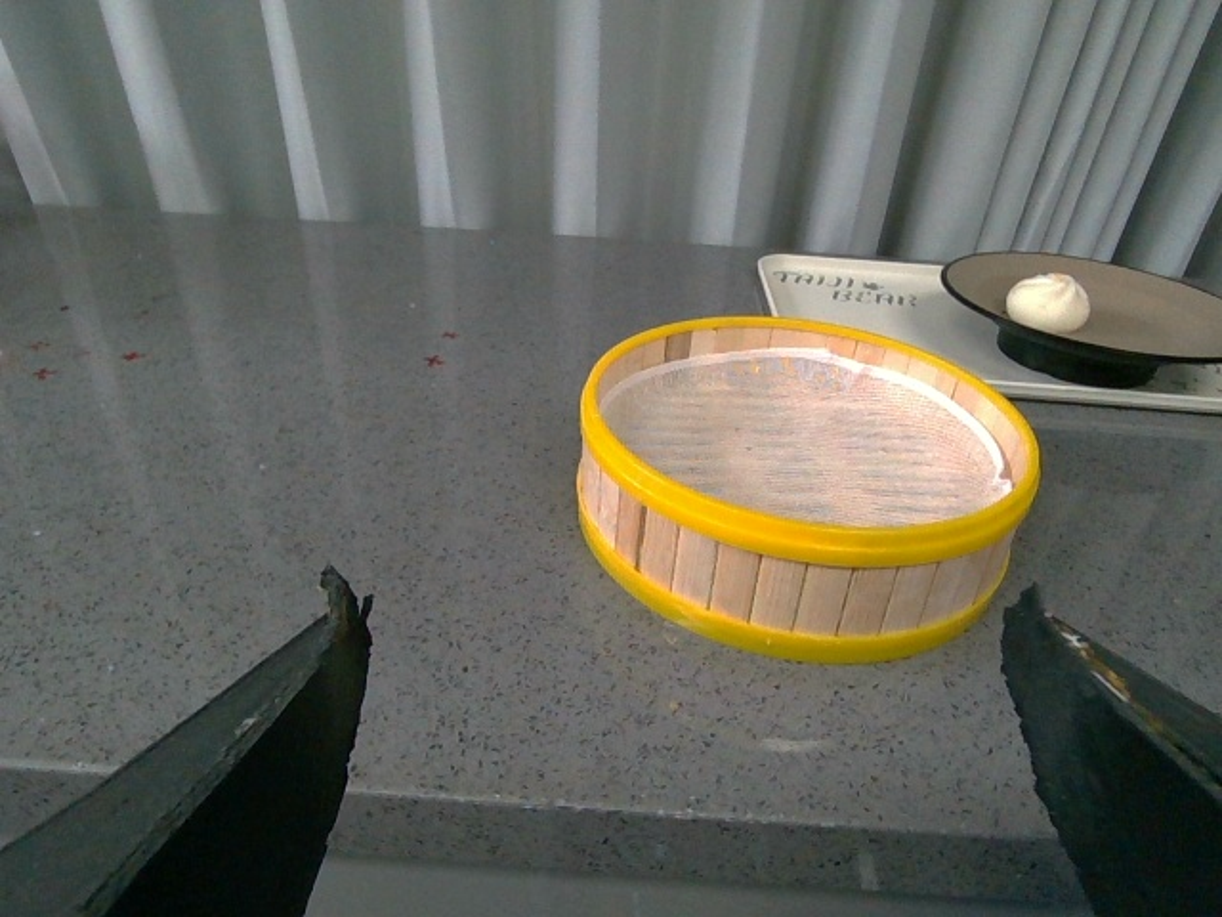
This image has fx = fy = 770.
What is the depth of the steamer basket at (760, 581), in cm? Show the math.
Physical size ≈ 18.3 cm
Opposite edges: (583, 446), (1012, 532)
Apparent size = √((1012 − 583)² + (532 − 446)²) = 438 px
Distance = focal length × physical size / apparent size = 770 × 18.3 / 438 = 32.2 cm
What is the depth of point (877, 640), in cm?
31.0
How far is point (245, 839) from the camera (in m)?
0.071
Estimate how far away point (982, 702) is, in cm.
30.3
